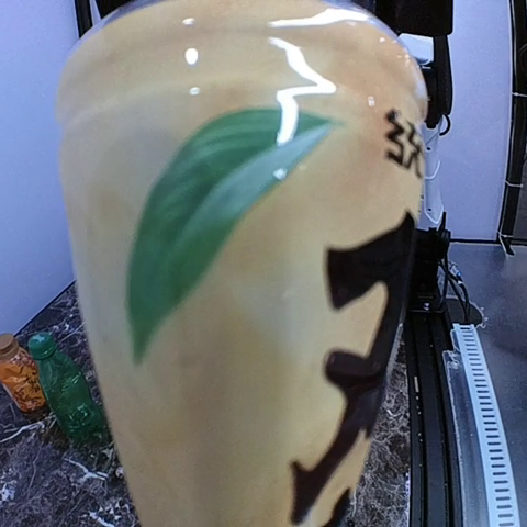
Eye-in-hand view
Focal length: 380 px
1. On which side of the green cap near [42, 345] do the gripper's jaws appear in the photo, left or right?
right
2. hey, is the gripper to the right of the bottle near [64, 384] right now?
yes
3. Would a 10cm advance of the gripper push its fingertips past the spot where they're even with the bottle near [64, 384]?
no
